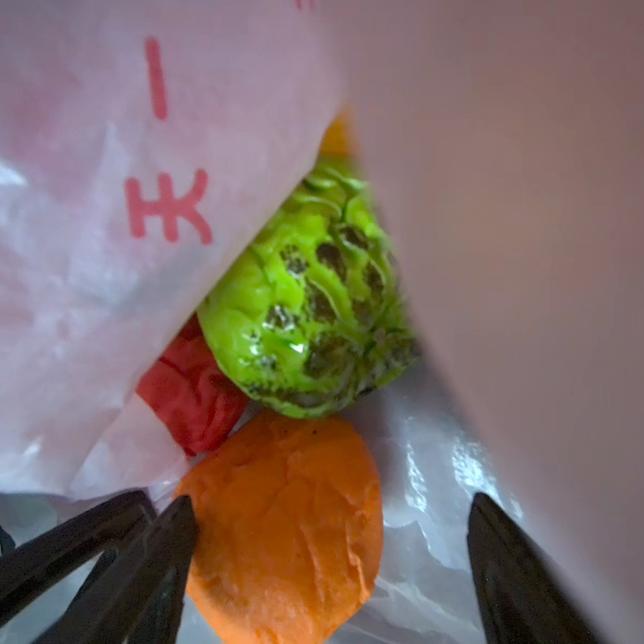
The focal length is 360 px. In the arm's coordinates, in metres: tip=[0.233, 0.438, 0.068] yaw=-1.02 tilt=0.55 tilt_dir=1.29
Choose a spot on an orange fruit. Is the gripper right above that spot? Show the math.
Orange fruit: at (292, 558)
Going straight down, the gripper lands at: (341, 492)
Error right in the image ≈ -0.009 m
Error up in the image ≈ -0.012 m
Image right, in the arm's axes = (cos(yaw), sin(yaw)) = (cos(-1.02), sin(-1.02)) = (0.523, -0.852)
Image up, in the arm's axes = (-sin(yaw), cos(yaw)) = (0.852, 0.523)
Move = error right × image right + error up × image up = -0.009 × (0.523, -0.852) + (-0.012) × (0.852, 0.523) = (-0.015, 0.001) m
Target = tip + move = (0.233, 0.438) + (-0.015, 0.001) = (0.218, 0.439) m
Length of the move = √((-0.015)² + 0.001²) = 0.015 m
Lined up (within 0.02 m)? 0.015 < 0.02, so yes
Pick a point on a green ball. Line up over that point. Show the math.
Green ball: at (310, 312)
Going straight down, the gripper lands at: (341, 492)
Error right in the image ≈ 0.001 m
Error up in the image ≈ 0.051 m
Image right, in the arm's axes = (cos(yaw), sin(yaw)) = (cos(-1.02), sin(-1.02)) = (0.523, -0.852)
Image up, in the arm's axes = (-sin(yaw), cos(yaw)) = (0.852, 0.523)
Move = error right × image right + error up × image up = 0.001 × (0.523, -0.852) + 0.051 × (0.852, 0.523) = (0.044, 0.026) m
Target = tip + move = (0.233, 0.438) + (0.044, 0.026) = (0.277, 0.464) m
Length of the move = √(0.044² + 0.026²) = 0.051 m
Lined up to begin with (within 0.02 m)? 0.051 ≥ 0.02, so no
